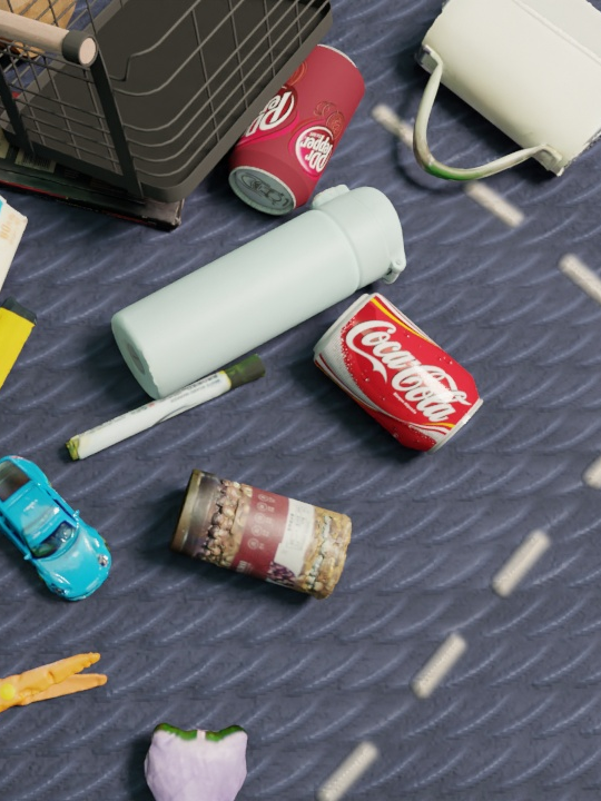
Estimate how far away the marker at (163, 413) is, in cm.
69.2
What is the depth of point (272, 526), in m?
0.625
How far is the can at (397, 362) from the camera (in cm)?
68.4
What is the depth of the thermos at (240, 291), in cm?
69.3
